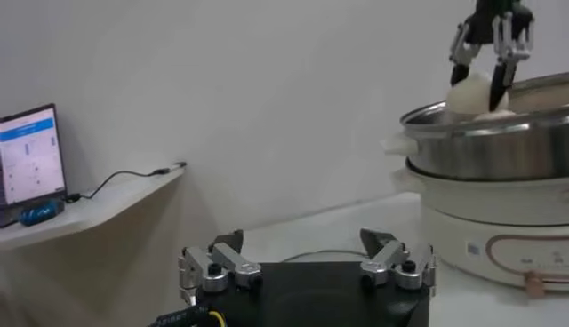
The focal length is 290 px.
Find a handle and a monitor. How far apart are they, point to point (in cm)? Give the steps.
Handle: pixel (400, 146), depth ≈ 42.7 cm
Monitor: pixel (30, 150), depth ≈ 74.6 cm
Difference across the image ≈ 82.9 cm
Depth difference = 74.6 - 42.7 = 31.9 cm
Total distance = sqrt(difference across the image^2 + depth difference^2) = sqrt(82.9^2 + 31.9^2) = 88.8 cm
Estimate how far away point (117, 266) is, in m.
0.85
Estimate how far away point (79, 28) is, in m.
0.71
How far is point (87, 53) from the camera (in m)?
0.72
